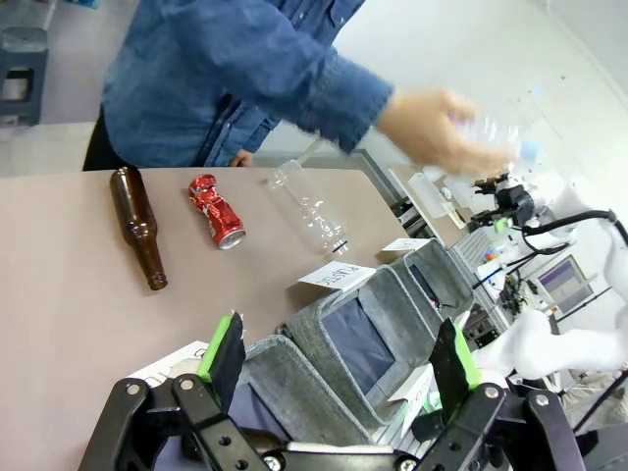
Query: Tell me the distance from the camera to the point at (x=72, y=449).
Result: The camera is separated from the point at (x=72, y=449) by 10.8 in.
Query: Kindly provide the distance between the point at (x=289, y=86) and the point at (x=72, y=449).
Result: The real-world distance between the point at (x=289, y=86) and the point at (x=72, y=449) is approximately 18.5 in.
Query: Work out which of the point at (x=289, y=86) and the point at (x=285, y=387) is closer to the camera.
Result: Of the point at (x=285, y=387) and the point at (x=289, y=86), the one nearer the lens is the point at (x=289, y=86).
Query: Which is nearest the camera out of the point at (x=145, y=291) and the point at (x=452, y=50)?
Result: Between the point at (x=145, y=291) and the point at (x=452, y=50), the one more in the foreground is the point at (x=145, y=291).
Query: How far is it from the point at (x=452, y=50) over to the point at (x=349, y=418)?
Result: The straight-line distance between the point at (x=452, y=50) and the point at (x=349, y=418) is 138.8 in.
